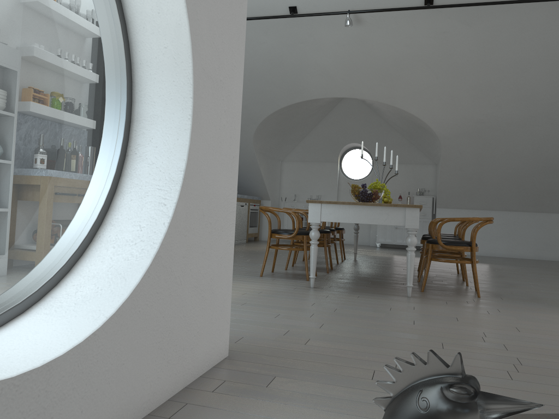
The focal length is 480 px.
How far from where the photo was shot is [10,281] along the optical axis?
3185 cm

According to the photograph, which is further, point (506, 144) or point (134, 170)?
point (506, 144)

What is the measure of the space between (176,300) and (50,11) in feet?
118

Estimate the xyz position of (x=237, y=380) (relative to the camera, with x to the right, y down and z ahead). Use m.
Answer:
(-0.17, 0.74, 1.94)

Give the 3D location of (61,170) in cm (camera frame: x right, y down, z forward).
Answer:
(-1516, -171, 3371)

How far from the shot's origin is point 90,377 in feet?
4.24

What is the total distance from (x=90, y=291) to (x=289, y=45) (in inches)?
262

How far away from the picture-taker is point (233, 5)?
7.05 feet

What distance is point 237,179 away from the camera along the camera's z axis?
228 cm

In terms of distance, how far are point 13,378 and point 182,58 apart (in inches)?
47.0

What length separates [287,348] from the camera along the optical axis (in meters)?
2.42

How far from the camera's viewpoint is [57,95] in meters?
33.4

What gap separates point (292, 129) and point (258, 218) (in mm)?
2088

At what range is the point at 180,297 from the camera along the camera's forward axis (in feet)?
5.81

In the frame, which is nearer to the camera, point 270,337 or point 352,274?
point 270,337

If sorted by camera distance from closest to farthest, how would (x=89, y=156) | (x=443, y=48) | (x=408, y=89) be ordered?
(x=443, y=48) < (x=408, y=89) < (x=89, y=156)

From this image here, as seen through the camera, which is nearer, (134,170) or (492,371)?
(134,170)

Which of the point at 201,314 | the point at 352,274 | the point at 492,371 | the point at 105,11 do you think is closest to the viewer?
the point at 201,314

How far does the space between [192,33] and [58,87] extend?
117ft

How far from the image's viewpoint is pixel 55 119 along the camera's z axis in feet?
110

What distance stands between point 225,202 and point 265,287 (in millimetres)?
2307

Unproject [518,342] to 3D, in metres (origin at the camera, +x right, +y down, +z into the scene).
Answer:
(1.38, 0.85, 2.79)

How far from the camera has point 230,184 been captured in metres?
2.19
